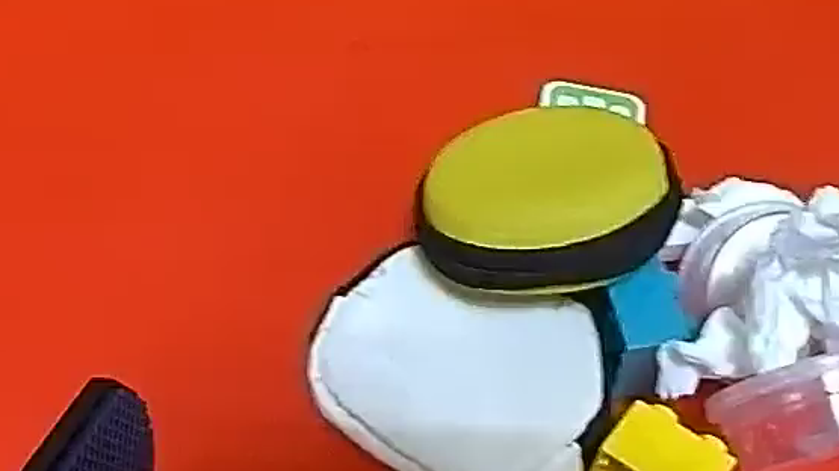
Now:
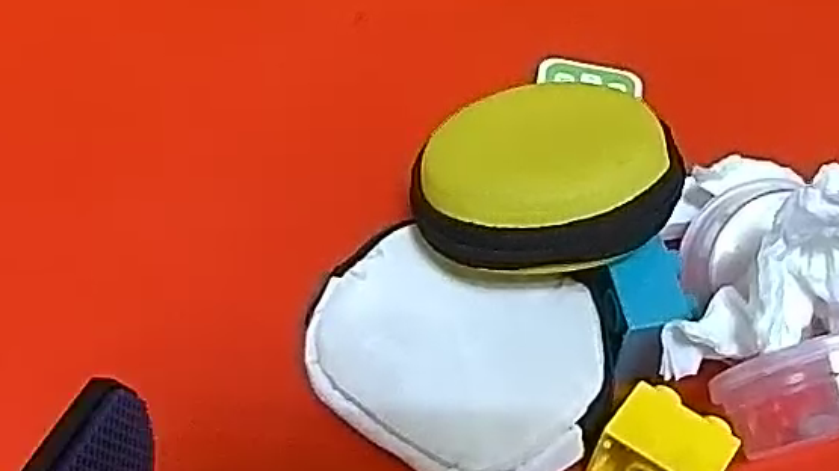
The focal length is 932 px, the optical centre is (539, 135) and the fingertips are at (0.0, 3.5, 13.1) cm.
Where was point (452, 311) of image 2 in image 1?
[454, 330]
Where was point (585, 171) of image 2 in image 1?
[585, 194]
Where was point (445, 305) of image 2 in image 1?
[447, 324]
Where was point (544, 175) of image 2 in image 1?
[545, 198]
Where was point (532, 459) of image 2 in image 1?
out of view
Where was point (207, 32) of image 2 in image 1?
[218, 56]
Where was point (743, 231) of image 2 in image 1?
[740, 253]
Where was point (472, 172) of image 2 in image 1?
[474, 195]
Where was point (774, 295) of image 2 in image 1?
[770, 316]
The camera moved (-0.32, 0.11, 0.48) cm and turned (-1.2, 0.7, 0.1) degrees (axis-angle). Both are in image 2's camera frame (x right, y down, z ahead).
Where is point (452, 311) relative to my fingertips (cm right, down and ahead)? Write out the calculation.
Same point in image 1: (454, 330)
Lens distortion: small
With the camera's turn undone = (454, 330) rotated by (1.2, -0.7, -0.1) degrees = (443, 310)
Parallax in x = 443 - 452 = -9 px, too small to triangulate
Estimated depth ~ 26.0 cm
Right of the camera = (x - centre x) * depth / focal length = (452 - 539) * 26.0 / 932 = -2.4 cm
Down from the camera = (y - centre y) * depth / focal length = (311 - 135) * 26.0 / 932 = 4.9 cm
From the fingertips = (right, down, depth) - fingertips = (-2.4, 4.9, 26.0) - (0.0, 3.5, 13.1) = (-2.4, 1.4, 12.9) cm
Between the fingers? no
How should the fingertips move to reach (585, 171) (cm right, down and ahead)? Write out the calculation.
Same point in image 1: (585, 194)
Lens distortion: too large to triangulate
Estimated depth ~ 25.2 cm
Right of the camera = (x - centre x) * depth / focal length = (585 - 539) * 25.2 / 932 = 1.2 cm
Down from the camera = (y - centre y) * depth / focal length = (171 - 135) * 25.2 / 932 = 1.0 cm
From the fingertips = (right, down, depth) - fingertips = (1.2, 1.0, 25.2) - (0.0, 3.5, 13.1) = (1.2, -2.5, 12.1) cm
Between the fingers? no
